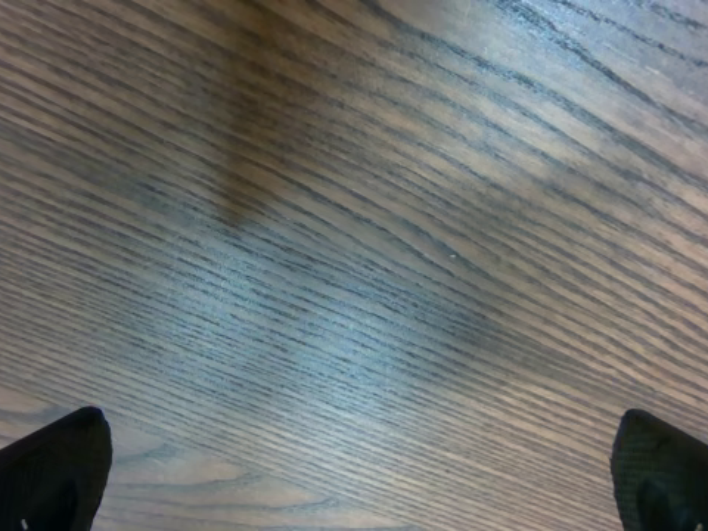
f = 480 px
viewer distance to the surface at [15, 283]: 0.137 m
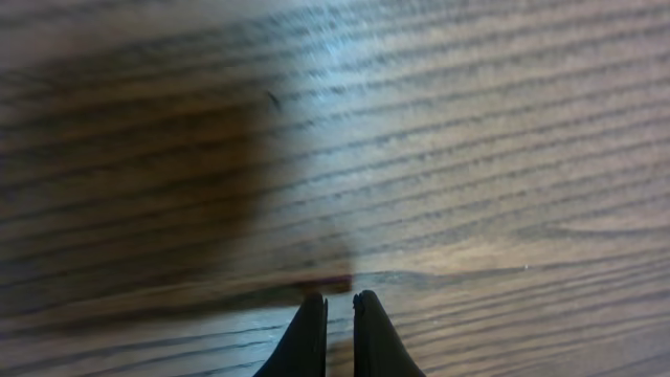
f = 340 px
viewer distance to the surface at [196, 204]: 0.087 m
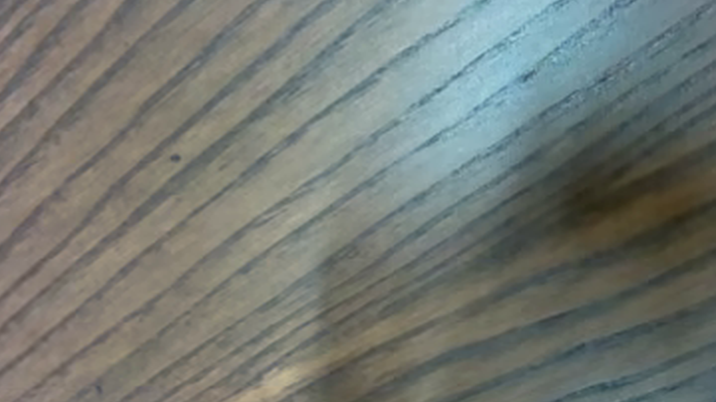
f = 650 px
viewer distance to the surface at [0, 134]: 0.178 m
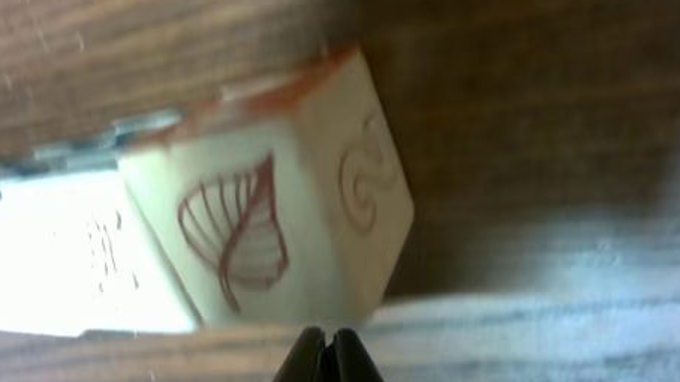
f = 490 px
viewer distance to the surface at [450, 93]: 0.076 m
